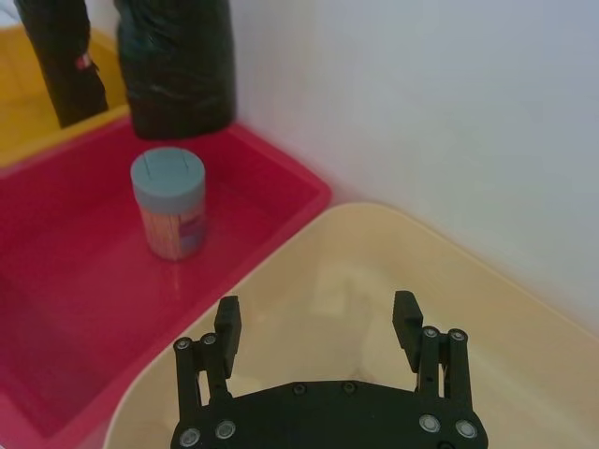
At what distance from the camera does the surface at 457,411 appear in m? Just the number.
0.101
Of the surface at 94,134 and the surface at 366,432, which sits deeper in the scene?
surface at 94,134
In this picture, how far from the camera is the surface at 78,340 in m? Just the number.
0.248
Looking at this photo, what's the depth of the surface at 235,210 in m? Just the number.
0.337
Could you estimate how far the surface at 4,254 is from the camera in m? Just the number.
0.266
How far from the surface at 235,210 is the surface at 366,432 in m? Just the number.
0.262
